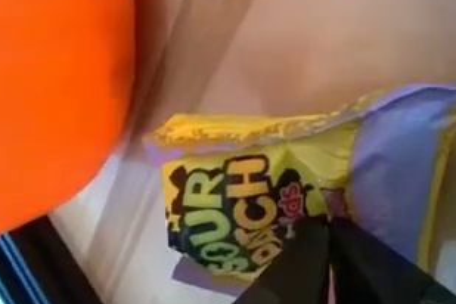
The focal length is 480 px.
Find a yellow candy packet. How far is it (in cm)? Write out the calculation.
Location: (258, 171)
Edges: (165, 190), (442, 177)
Span in the image = √((442 − 165)² + (190 − 177)²) = 277 px
Real span ≈ 6.1 cm
Depth = focal length × real span ÷ span in the image = 480 × 6.1 ÷ 277 = 10.6 cm
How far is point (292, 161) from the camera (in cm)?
10.1
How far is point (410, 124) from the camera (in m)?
0.091
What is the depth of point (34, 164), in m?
0.128
